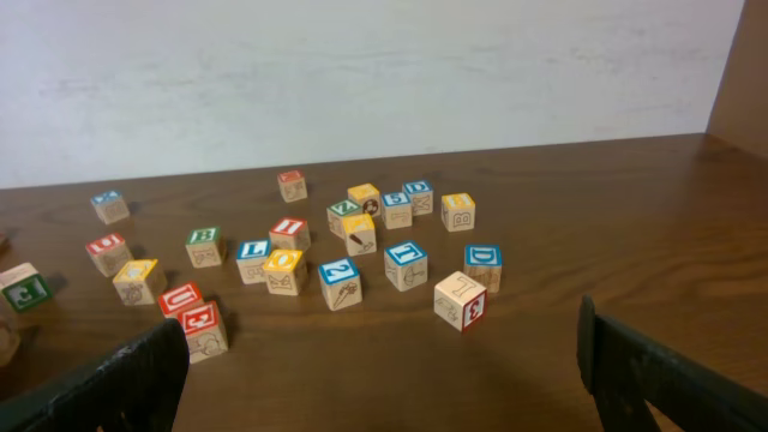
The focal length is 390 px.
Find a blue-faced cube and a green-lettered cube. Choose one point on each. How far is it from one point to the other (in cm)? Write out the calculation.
Blue-faced cube: pixel (406, 256), depth ≈ 35.0 cm
Green-lettered cube: pixel (25, 288), depth ≈ 35.8 cm
Gap in the image plane ≈ 35.4 cm
Depth gap = 35.8 - 35.0 = 0.8 cm
Straight-line distance = √(gap in the image plane² + depth gap²) = √(35.4² + 0.8²) = 35.4 cm
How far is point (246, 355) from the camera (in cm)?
30.3
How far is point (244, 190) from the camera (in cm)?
55.3
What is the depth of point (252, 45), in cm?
52.9
